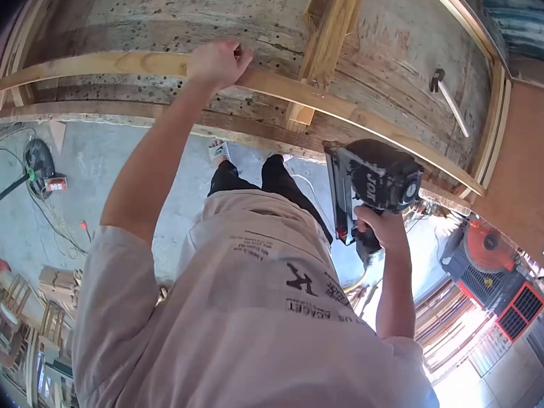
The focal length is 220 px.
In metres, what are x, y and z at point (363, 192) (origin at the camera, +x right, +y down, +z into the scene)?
(0.132, -0.018, 0.294)

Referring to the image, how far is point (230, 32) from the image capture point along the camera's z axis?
36.2 centimetres

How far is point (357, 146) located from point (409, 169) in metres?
0.10

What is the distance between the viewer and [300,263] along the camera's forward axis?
271 millimetres

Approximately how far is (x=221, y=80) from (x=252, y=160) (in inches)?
36.10

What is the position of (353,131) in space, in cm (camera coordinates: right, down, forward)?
(21.3, -19.4, 52.1)

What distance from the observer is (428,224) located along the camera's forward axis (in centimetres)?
188.1

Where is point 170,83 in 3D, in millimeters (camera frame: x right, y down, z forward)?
(-225, -264, 385)

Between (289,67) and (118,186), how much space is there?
42.8cm

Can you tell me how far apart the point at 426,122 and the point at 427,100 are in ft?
0.25

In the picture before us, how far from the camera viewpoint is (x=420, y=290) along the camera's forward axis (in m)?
2.70

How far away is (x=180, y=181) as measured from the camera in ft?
4.02

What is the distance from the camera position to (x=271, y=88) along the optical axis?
35.9 cm

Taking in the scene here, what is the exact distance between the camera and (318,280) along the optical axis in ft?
0.90

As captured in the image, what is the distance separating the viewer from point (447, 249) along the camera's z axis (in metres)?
2.23

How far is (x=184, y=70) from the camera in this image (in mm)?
310

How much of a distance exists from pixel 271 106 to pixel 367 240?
0.35 meters
